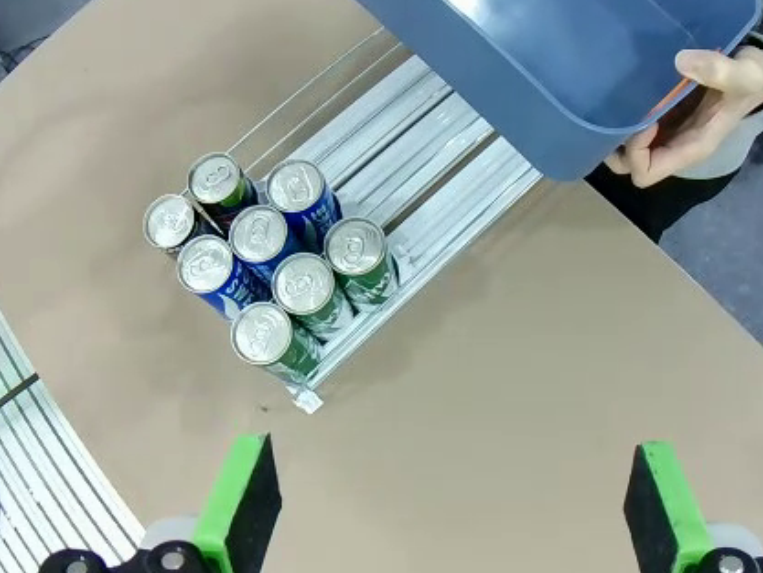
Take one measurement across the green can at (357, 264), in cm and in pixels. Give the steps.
Actual size ~ 4.6 cm
Opposite edges: (337, 275), (387, 248)
Size in pixels = sqrt((387 - 337)**2 + (275 - 248)**2) = 57 px
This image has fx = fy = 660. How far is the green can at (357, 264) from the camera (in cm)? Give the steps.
Distance from the camera = focal length * actual size / size in pixels = 660 * 4.6 / 57 = 53.3 cm
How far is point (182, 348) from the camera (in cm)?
65.7
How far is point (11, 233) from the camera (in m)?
0.704
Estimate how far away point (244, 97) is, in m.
0.744
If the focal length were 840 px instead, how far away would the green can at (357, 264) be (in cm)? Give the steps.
Distance from the camera = focal length * actual size / size in pixels = 840 * 4.6 / 57 = 67.8 cm
